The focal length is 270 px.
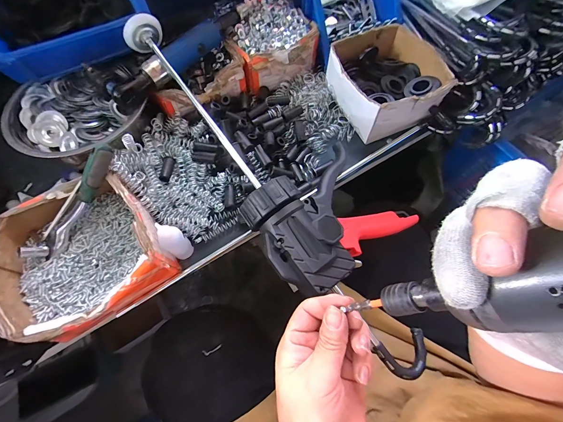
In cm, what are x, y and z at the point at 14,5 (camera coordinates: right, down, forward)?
(-33.3, -25.7, 33.3)

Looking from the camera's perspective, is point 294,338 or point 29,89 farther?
point 29,89

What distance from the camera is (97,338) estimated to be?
651mm

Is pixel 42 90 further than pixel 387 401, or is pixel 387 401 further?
pixel 42 90

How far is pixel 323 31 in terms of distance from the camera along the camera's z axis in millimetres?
428

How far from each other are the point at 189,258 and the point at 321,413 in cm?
23.0

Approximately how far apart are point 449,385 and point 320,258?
0.154m

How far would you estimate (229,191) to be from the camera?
362 mm

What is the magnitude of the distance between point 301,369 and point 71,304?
0.254 metres

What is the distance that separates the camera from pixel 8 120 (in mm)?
354

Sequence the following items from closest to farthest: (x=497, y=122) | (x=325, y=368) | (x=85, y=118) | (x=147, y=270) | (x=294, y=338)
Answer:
(x=325, y=368) → (x=294, y=338) → (x=147, y=270) → (x=85, y=118) → (x=497, y=122)

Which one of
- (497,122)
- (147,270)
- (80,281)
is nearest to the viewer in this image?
(147,270)

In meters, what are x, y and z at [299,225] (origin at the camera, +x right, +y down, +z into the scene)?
(0.018, 0.014, 0.282)

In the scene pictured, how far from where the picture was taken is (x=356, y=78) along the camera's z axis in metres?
0.434

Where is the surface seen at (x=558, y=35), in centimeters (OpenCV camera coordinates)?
(33.0, -20.9, 33.1)

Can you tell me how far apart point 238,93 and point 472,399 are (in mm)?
448

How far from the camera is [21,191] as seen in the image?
1.254 feet

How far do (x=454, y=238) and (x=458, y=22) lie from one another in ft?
1.239

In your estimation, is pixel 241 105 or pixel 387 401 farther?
pixel 241 105

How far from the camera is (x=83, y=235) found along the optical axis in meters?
0.327

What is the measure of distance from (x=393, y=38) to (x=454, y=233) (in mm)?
433

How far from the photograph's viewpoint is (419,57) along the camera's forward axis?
1.383 ft

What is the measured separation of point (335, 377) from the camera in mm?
204
